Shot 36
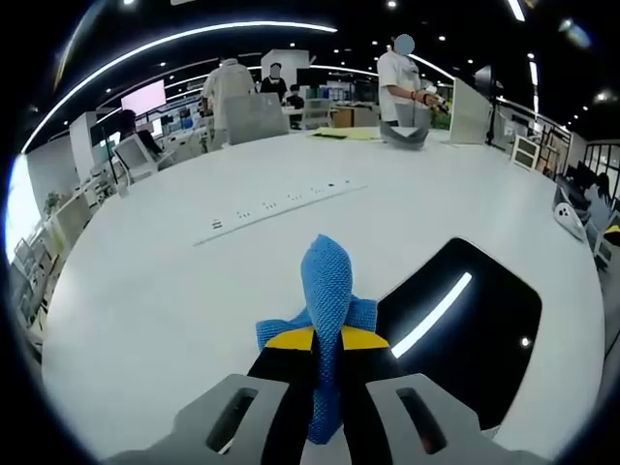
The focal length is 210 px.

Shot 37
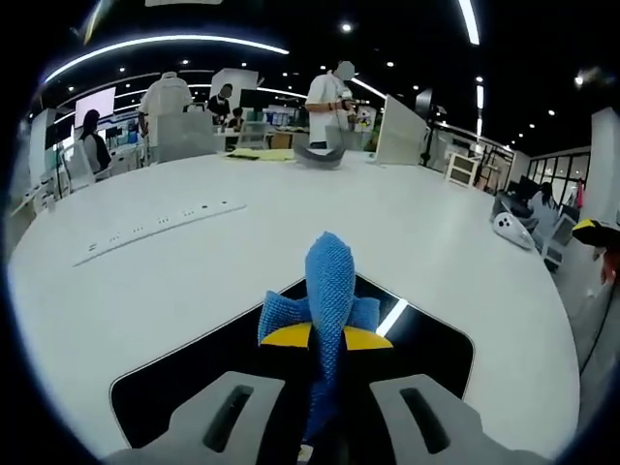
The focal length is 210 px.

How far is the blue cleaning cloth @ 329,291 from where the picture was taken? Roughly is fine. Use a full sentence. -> From the viewpoint of this photo, the blue cleaning cloth @ 329,291 is 11cm away.
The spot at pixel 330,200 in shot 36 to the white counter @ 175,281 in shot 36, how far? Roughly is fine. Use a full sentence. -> Measured in 3D, the distance from the spot at pixel 330,200 in shot 36 to the white counter @ 175,281 in shot 36 is 24cm.
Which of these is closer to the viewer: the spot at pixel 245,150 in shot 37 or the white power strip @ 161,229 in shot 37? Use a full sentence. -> Of the white power strip @ 161,229 in shot 37 and the spot at pixel 245,150 in shot 37, the one nearer the lens is the white power strip @ 161,229 in shot 37.
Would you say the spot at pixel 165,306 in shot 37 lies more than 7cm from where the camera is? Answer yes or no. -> yes
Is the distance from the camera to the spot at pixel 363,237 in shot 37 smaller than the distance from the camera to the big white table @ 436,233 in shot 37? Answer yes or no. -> yes
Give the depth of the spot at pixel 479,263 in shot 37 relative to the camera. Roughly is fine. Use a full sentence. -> The distance between the lens and the spot at pixel 479,263 in shot 37 is 25cm.
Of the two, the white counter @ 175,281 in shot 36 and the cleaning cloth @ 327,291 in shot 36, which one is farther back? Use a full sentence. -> Between the white counter @ 175,281 in shot 36 and the cleaning cloth @ 327,291 in shot 36, the object deeper in the scene is the white counter.
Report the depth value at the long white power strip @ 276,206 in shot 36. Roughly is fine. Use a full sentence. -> The estimated depth of the long white power strip @ 276,206 in shot 36 from the camera is 30cm.
